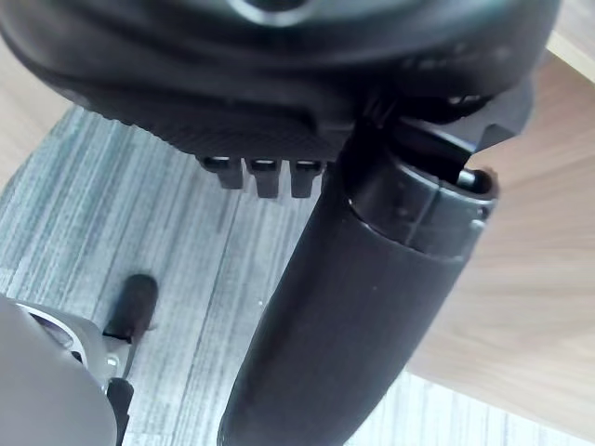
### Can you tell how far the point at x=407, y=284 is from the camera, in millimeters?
51 mm

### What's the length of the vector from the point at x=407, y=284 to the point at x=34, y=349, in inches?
7.2 in

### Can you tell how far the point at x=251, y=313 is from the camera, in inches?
23.3 in

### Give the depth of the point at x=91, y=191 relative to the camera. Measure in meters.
0.534 m

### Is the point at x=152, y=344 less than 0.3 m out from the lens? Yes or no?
No

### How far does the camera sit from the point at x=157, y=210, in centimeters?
56.5 cm

